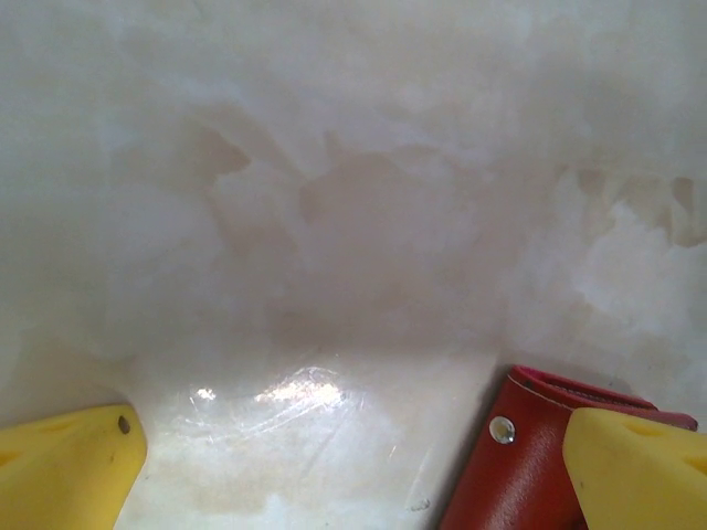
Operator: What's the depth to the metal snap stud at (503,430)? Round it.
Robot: 0.12 m
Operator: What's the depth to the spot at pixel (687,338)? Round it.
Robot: 0.15 m
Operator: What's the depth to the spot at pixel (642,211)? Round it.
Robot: 0.13 m
